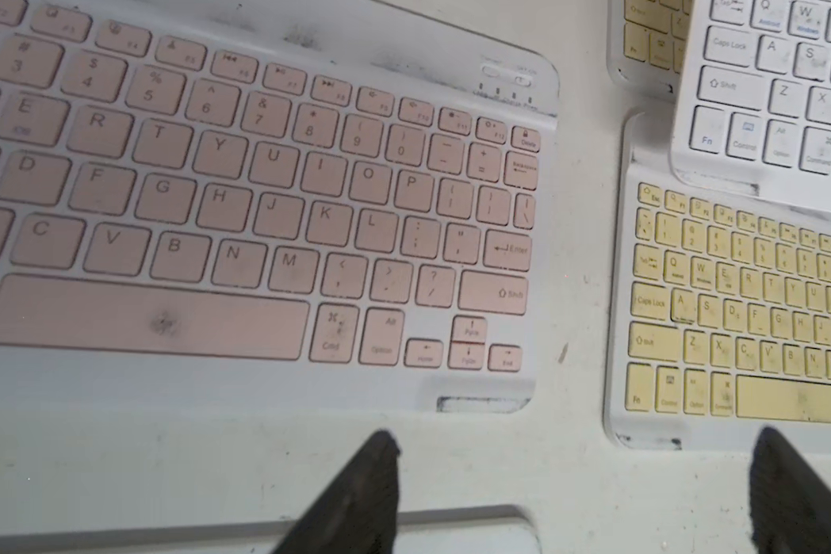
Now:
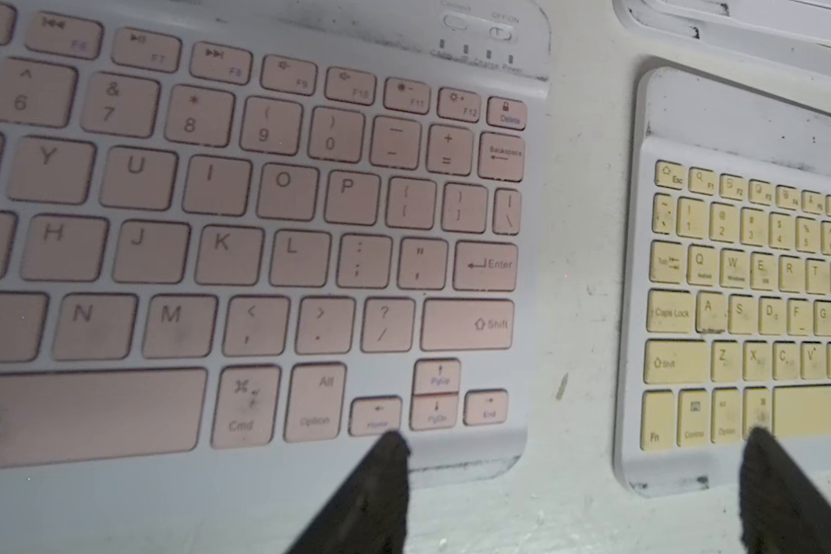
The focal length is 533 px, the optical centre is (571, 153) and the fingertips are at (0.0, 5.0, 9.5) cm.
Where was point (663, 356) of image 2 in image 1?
[643, 335]
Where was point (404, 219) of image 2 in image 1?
[449, 210]
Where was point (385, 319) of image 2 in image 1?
[433, 281]
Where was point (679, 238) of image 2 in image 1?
[657, 244]
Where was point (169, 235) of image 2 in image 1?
[291, 205]
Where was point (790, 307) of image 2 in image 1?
[750, 310]
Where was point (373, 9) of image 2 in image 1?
[435, 60]
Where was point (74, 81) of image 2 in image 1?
[238, 96]
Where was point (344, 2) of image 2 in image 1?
[416, 54]
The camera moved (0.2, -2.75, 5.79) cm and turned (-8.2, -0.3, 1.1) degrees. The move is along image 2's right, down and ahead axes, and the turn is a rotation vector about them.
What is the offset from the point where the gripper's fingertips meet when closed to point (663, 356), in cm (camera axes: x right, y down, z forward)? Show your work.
Same point in image 1: (643, 335)
Lens distortion: small
Corrected for the turn = (643, 335) rotated by (8.2, 0.3, -1.1) degrees = (646, 252)
Parallax in y = 252 - 356 = -104 px
Pixels from centre = 252 - 153 = 99 px
Depth = (focal length · move down - pixels from centre · move ahead) / parallax = (533 · (-2.75) - 99 · 5.79) / (-104) = (-1465.75 - 573.21) / (-104) = -2038.96 / (-104) = 19.6 cm
Right of the camera ≈ 3.4 cm
Down from the camera ≈ 7.0 cm
Offset = (right, down, depth) - fingertips = (3.4, 7.0, 19.6) - (0.0, 5.0, 9.5) = (3.4, 2.0, 10.1) cm
Between the fingers? no
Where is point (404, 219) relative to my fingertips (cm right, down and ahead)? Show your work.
Same point in image 1: (449, 210)
Lens distortion: small
Corrected for the turn = (449, 210) rotated by (8.2, 0.3, -1.1) degrees = (453, 136)
Parallax in y = 136 - 219 = -83 px
Pixels from centre = 136 - 153 = -17 px
Depth = (focal length · move down - pixels from centre · move ahead) / parallax = (533 · (-2.75) - (-17) · 5.79) / (-83) = (-1465.75 - (-98.43)) / (-83) = -1367.32 / (-83) = 16.5 cm
Right of the camera = (x - centre x) · depth / focal length = (404 - 571) · 16.5 / 533 = -5.2 cm
Down from the camera = (y - centre y) · depth / focal length = (219 - 153) · 16.5 / 533 = 2.0 cm
Offset = (right, down, depth) - fingertips = (-5.2, 2.0, 16.5) - (0.0, 5.0, 9.5) = (-5.2, -3.0, 7.0) cm
Between the fingers? no
